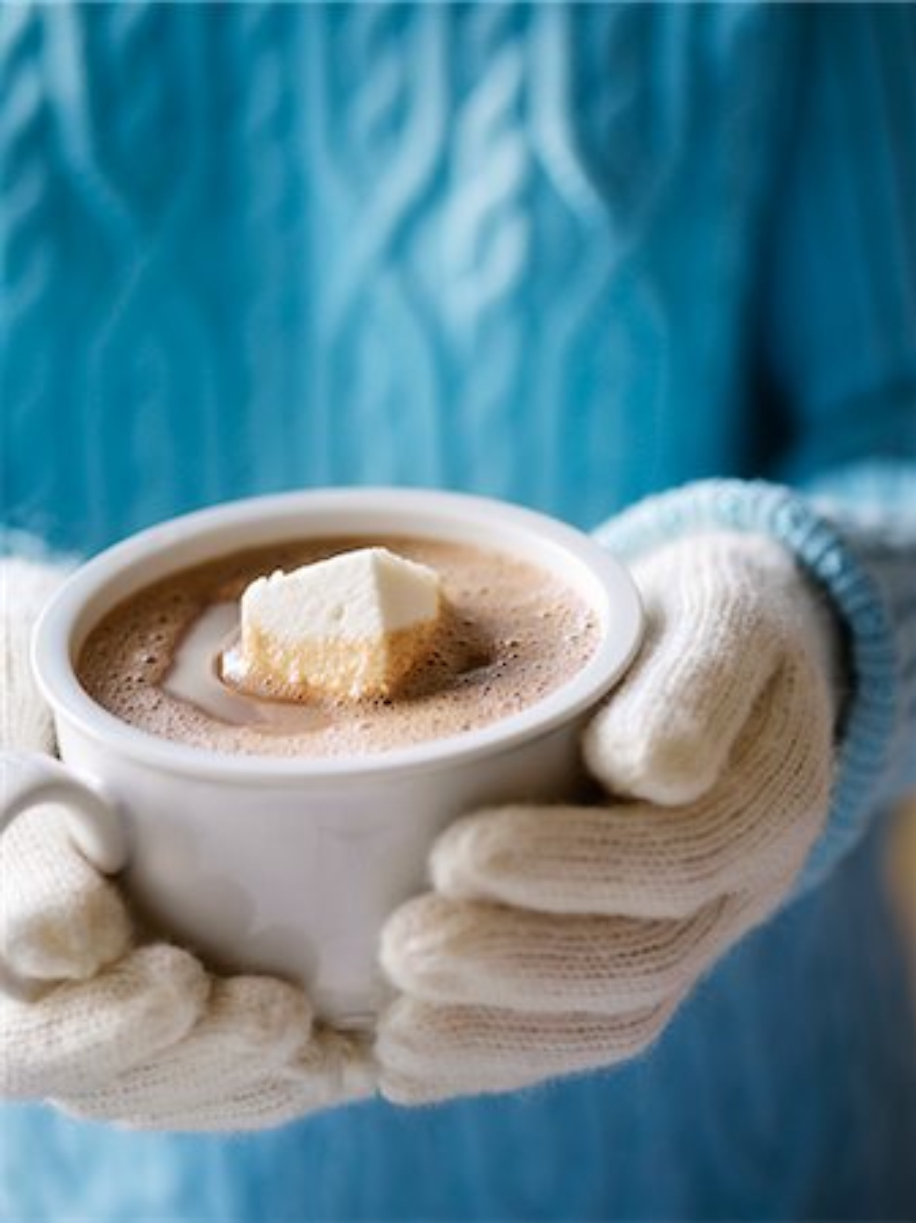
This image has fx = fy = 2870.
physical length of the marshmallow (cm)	3.8
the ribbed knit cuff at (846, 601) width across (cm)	6.9
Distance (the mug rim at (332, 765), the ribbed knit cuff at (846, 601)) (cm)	16.0
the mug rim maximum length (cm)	10.2
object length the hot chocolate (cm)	9.0
